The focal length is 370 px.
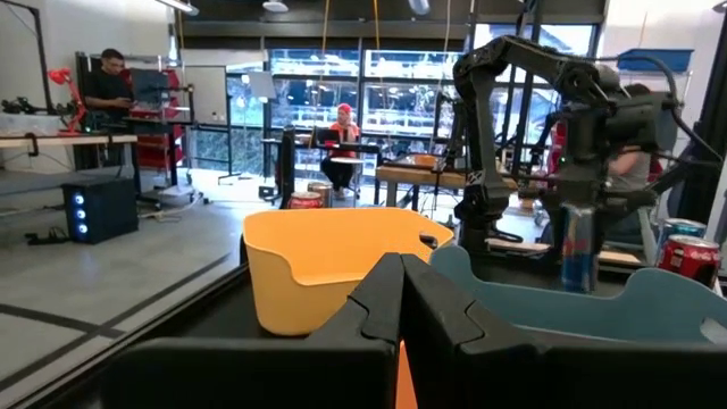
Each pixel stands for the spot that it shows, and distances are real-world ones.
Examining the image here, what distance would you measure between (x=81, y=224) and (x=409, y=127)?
345.3 cm

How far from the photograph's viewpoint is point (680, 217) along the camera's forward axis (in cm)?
63.2

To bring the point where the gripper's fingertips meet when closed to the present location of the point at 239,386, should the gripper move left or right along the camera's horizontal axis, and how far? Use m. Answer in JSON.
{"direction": "left", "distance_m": 0.022}

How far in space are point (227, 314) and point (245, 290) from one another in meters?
0.069

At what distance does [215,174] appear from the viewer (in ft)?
16.056

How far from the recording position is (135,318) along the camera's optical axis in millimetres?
1921

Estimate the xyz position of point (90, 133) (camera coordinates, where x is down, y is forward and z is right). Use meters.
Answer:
(-0.635, 3.098, -2.359)

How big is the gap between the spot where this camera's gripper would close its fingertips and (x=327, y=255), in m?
0.501

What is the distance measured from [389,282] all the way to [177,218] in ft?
13.236

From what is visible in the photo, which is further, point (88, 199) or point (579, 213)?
point (88, 199)

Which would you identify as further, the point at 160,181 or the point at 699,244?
the point at 160,181

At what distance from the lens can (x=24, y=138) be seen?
2447 millimetres

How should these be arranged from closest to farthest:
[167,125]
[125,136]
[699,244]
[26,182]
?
[699,244], [26,182], [125,136], [167,125]

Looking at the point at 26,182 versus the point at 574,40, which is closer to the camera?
the point at 26,182

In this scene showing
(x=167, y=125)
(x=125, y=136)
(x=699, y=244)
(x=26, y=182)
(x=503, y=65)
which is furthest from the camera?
(x=167, y=125)

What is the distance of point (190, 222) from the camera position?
11.726 ft

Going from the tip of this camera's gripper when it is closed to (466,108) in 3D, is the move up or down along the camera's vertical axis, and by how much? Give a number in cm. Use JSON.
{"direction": "up", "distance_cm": 22.3}

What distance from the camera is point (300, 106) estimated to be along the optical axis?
15.864 feet

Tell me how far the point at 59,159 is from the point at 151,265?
1.725 m

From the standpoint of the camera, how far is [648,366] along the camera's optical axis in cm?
3.4

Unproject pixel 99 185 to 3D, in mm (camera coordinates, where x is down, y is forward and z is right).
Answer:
(-177, 2897, -2132)

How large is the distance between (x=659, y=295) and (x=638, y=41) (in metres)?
4.198

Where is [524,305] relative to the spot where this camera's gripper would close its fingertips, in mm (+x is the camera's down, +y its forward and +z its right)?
(97, 330, 178)

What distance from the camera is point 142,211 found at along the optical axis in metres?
3.673

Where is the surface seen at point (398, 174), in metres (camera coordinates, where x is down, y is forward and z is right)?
(-0.184, 2.024, 0.170)

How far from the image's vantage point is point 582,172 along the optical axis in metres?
0.516

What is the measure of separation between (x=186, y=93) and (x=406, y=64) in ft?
8.490
